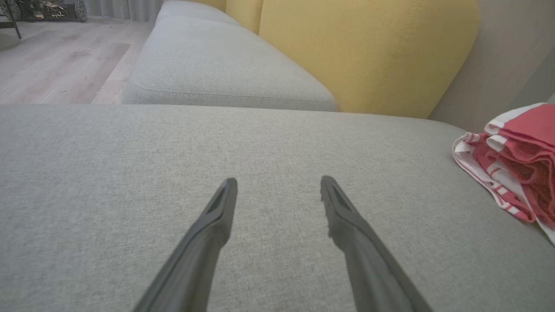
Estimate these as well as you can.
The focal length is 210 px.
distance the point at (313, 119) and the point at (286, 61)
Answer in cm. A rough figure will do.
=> approx. 51 cm
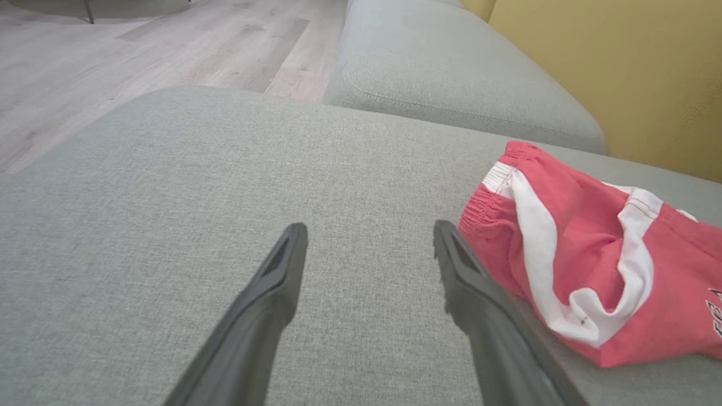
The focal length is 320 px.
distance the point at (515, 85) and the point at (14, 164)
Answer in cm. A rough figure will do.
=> approx. 114 cm
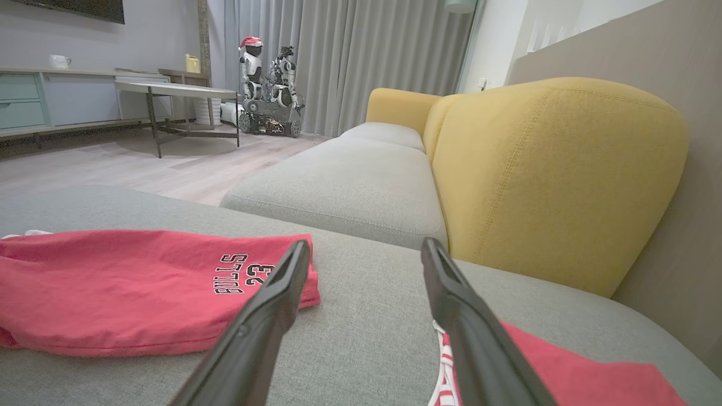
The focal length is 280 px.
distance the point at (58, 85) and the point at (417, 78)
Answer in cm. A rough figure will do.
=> approx. 321 cm
